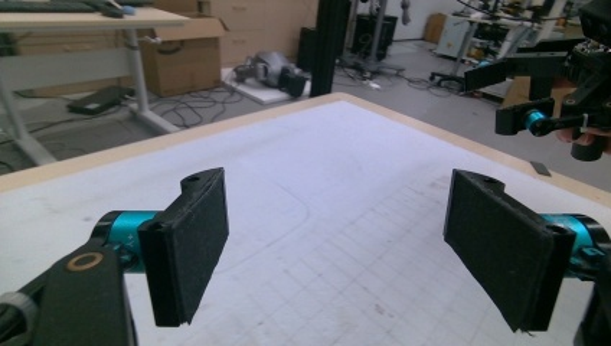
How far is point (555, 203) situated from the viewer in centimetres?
42.0

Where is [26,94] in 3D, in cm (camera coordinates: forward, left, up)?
(203.9, 183.3, 51.6)

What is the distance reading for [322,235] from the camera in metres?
0.321

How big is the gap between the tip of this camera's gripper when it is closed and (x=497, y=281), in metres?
0.056

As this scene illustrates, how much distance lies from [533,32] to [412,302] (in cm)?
415.9

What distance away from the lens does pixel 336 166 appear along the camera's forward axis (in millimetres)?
440

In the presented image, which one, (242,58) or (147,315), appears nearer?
(147,315)

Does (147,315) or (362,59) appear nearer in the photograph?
(147,315)

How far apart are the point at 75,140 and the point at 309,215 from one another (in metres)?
1.805

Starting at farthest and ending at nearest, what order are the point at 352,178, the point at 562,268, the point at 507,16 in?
the point at 507,16
the point at 352,178
the point at 562,268

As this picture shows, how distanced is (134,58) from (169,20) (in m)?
0.450

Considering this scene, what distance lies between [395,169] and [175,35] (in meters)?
2.159

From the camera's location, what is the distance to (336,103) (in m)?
0.670

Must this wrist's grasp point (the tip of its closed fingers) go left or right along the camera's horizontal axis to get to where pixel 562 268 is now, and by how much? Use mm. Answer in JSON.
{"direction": "right", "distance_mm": 42}

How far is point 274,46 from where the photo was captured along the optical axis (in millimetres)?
3164

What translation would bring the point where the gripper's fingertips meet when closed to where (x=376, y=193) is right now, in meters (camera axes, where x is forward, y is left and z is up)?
(0.282, -0.080, -0.019)

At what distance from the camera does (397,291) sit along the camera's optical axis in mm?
271

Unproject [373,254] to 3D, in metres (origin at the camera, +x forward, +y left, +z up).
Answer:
(0.305, -0.067, -0.079)

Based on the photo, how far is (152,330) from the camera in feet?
0.720

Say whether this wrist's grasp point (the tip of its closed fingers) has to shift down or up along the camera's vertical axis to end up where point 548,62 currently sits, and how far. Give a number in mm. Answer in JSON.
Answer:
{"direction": "up", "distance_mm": 106}

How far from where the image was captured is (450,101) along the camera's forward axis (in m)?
2.929

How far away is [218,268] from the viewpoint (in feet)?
0.890

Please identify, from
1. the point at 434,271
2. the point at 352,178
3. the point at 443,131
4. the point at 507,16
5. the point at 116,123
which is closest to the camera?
the point at 434,271

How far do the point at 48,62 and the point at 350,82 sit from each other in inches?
92.39

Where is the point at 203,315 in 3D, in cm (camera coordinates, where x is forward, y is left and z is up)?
(23.4, 7.6, -10.7)

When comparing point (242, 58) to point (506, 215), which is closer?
point (506, 215)

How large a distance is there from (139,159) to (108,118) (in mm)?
1823
